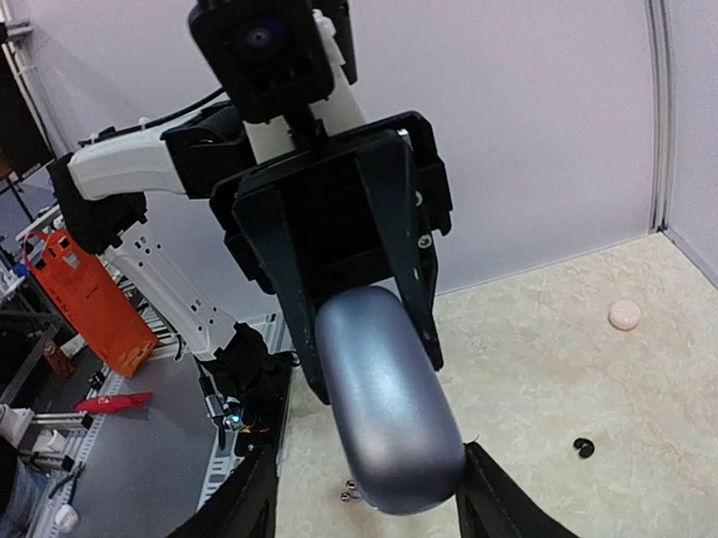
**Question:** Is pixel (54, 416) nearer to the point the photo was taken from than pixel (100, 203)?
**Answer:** no

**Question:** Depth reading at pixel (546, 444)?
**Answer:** about 37.5 centimeters

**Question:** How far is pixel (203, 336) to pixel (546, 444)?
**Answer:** about 43.8 centimeters

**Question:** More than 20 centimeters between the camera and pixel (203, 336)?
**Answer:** yes

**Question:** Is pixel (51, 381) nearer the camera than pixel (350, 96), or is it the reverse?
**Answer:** pixel (350, 96)

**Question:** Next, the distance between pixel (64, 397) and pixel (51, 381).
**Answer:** about 43.9 centimeters

